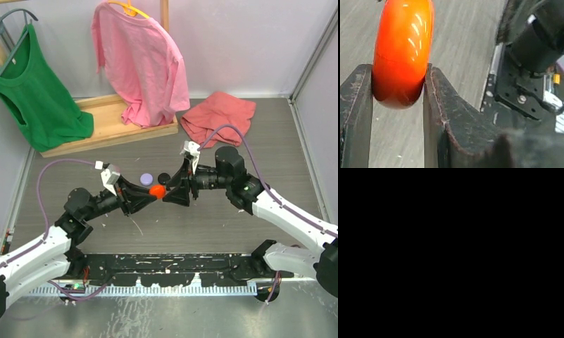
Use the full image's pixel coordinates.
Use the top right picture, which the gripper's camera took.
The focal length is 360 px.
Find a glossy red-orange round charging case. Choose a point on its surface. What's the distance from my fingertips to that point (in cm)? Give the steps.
Where the fingertips would meet: at (394, 73), depth ≈ 14.9 cm
Glossy red-orange round charging case: at (401, 46), depth ≈ 12.4 cm
Ahead = object depth - fingertip depth = 12.4 - 14.9 = -2.5 cm
Right of the fingertips ≈ 0.3 cm
Down from the fingertips ≈ -1.2 cm
Total distance = √(ahead² + right² + down²) = √((-2.5)² + 0.3² + (-1.2)²) = 2.8 cm
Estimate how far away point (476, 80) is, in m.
0.47
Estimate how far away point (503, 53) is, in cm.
52.4
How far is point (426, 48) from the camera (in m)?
0.13
